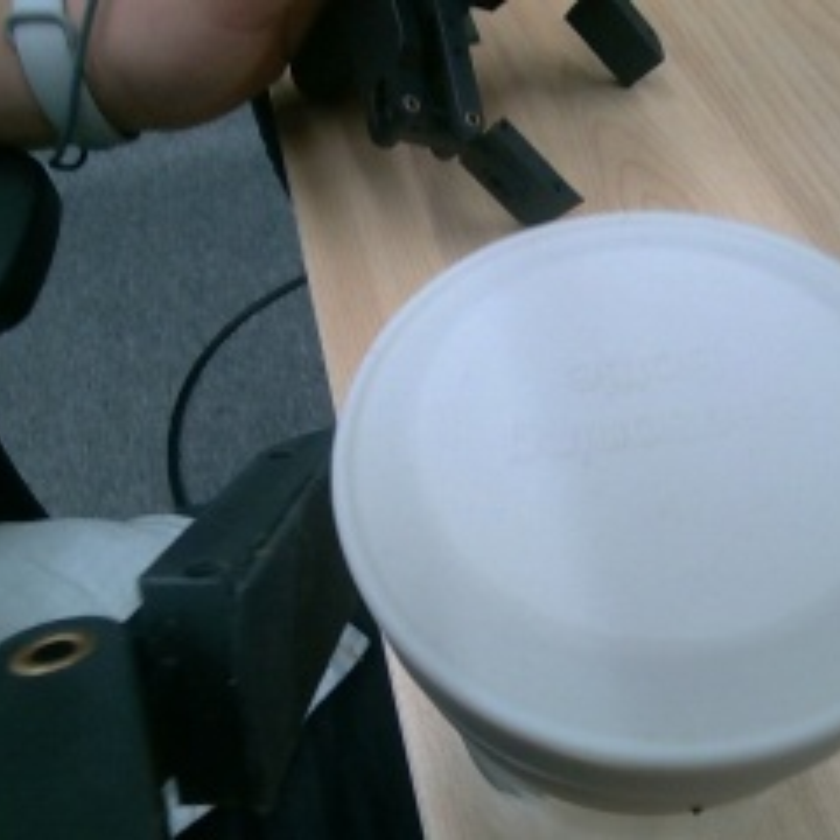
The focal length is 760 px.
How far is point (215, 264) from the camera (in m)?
1.074
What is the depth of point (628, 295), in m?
0.083
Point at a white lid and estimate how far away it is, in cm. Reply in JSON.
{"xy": [663, 488], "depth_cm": 6.9}
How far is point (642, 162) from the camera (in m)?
0.298
